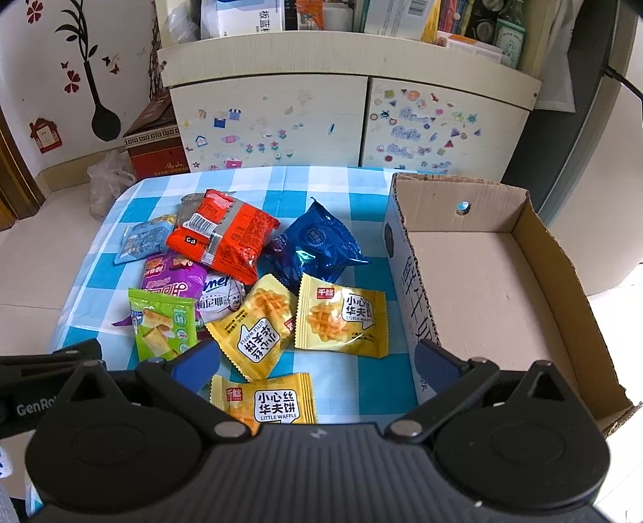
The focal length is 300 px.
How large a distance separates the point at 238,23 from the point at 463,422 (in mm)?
424

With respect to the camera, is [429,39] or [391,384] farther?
[429,39]

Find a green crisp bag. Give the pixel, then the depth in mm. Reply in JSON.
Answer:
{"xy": [162, 325], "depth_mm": 212}

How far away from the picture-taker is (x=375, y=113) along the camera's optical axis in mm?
360

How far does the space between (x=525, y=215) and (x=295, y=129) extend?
32.5 cm

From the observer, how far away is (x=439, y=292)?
0.29 metres

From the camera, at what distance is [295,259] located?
0.27m

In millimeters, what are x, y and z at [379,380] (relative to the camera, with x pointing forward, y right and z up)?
(240, 53, -93)

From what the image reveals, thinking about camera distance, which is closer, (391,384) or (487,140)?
(391,384)

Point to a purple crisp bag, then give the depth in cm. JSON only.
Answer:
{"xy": [171, 282], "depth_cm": 25.1}

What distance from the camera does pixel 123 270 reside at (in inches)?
12.16

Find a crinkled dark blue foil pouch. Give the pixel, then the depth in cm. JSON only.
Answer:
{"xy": [313, 245], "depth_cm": 26.7}

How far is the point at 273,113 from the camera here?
358 mm

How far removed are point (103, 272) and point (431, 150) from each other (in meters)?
0.49

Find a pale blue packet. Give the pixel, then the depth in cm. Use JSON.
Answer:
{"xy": [142, 237], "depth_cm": 31.3}

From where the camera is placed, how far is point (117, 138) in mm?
796

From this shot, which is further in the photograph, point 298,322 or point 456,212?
point 456,212

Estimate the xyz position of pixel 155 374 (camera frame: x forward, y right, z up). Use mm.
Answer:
(75, -48, -30)

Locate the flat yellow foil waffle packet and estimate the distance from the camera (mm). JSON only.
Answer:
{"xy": [263, 403], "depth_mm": 212}

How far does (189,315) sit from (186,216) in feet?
0.54

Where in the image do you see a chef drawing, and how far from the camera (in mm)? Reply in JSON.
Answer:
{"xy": [234, 299], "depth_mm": 273}

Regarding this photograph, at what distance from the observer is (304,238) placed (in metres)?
0.27

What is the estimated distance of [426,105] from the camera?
1.136 feet
